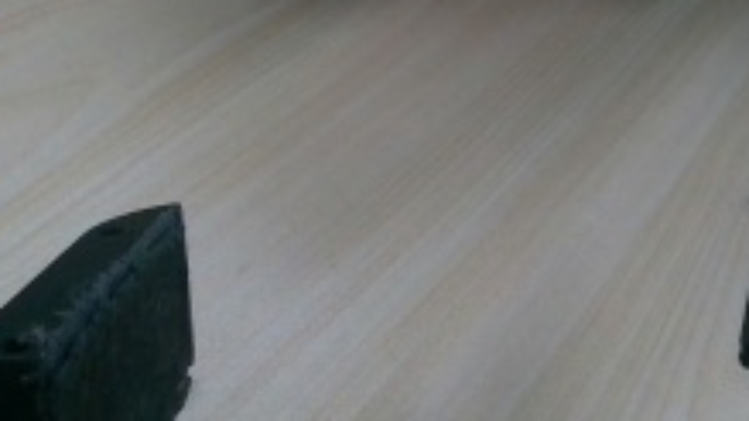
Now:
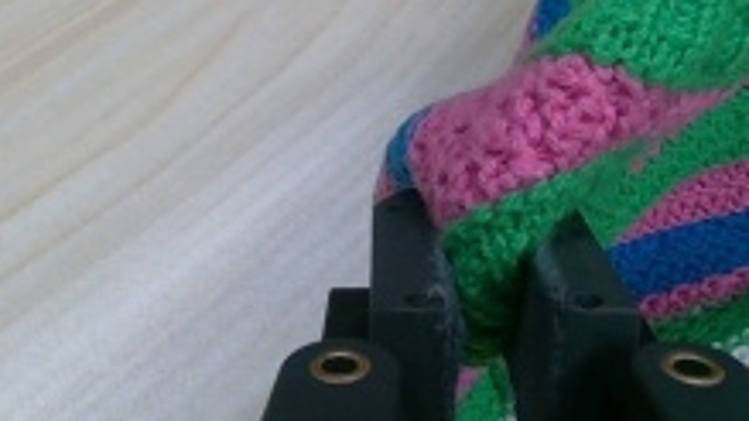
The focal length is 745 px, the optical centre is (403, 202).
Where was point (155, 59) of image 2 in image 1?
out of view
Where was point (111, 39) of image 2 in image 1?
out of view
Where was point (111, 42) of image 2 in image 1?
out of view
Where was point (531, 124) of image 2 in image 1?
out of view
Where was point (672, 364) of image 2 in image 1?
on the gripper
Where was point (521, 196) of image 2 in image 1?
out of view
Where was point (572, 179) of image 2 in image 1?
out of view
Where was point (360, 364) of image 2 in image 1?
on the gripper
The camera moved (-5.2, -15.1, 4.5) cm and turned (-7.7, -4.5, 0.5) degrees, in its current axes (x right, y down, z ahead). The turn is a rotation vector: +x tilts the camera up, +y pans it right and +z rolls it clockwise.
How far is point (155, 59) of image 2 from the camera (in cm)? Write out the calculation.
Match in image 1: out of view, so can't triangulate
Depth by eye ≈ 21.3 cm
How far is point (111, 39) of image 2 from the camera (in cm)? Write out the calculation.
Match in image 1: out of view, so can't triangulate
Depth by eye ≈ 21.5 cm
